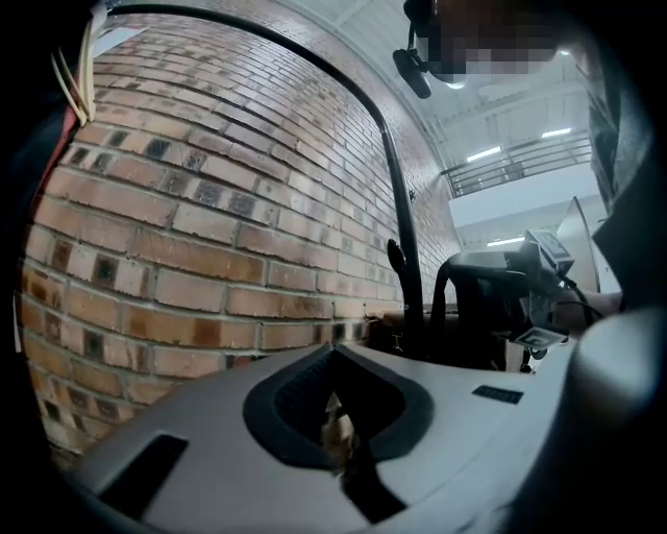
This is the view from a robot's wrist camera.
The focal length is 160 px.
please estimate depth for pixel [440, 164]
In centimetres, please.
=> 323.2
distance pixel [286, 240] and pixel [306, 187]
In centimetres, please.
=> 16.9
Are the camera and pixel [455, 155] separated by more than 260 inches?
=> No
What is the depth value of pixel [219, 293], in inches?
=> 9.3
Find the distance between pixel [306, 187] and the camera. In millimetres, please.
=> 395
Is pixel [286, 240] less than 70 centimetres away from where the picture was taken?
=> Yes
